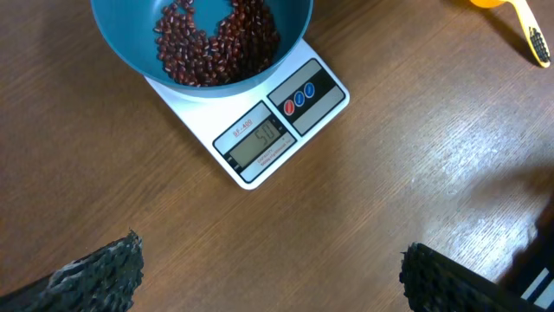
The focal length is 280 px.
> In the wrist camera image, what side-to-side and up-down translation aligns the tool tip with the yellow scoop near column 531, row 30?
30.3 cm right / 6.1 cm up.
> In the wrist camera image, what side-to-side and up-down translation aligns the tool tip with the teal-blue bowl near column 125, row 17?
13.2 cm left / 7.4 cm up.
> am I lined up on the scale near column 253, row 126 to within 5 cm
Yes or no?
Yes.
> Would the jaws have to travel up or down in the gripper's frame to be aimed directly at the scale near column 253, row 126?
Down.
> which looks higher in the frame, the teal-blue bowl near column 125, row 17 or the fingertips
The teal-blue bowl near column 125, row 17.
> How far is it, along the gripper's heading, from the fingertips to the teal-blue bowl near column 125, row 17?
20.0 cm.
